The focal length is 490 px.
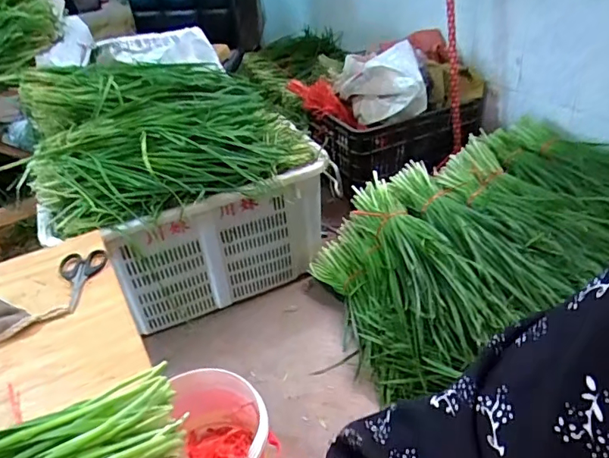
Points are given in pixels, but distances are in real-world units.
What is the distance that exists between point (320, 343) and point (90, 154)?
0.702 meters

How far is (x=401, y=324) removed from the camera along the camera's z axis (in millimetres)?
1085

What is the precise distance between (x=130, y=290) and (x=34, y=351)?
2.047 ft

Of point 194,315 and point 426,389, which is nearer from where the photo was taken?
point 426,389

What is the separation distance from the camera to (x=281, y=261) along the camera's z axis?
4.512ft

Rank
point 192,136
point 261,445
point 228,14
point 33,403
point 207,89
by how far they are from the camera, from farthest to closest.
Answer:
point 228,14 → point 207,89 → point 192,136 → point 261,445 → point 33,403

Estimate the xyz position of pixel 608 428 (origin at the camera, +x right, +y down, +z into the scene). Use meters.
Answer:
(0.110, 0.072, 0.178)

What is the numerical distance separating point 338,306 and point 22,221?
3.746 ft

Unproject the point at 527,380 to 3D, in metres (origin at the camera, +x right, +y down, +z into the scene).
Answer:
(0.096, 0.065, 0.212)

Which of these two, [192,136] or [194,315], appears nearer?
[192,136]

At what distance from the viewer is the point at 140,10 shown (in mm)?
1954

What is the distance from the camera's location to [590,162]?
4.617ft

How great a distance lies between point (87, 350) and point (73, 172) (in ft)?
1.942

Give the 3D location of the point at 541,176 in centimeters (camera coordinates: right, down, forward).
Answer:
(66.8, -14.9, 138.6)

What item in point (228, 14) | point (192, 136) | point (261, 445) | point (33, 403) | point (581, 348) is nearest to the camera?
point (581, 348)

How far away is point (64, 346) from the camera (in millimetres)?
573

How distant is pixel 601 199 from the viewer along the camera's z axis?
1260 mm

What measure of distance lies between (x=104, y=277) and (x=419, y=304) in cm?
65.6

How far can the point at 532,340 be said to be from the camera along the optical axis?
0.755 ft

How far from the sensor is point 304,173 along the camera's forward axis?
1221mm

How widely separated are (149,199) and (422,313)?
63.3cm

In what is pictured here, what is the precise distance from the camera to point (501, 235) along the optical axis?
1.169m

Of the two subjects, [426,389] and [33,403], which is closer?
[33,403]
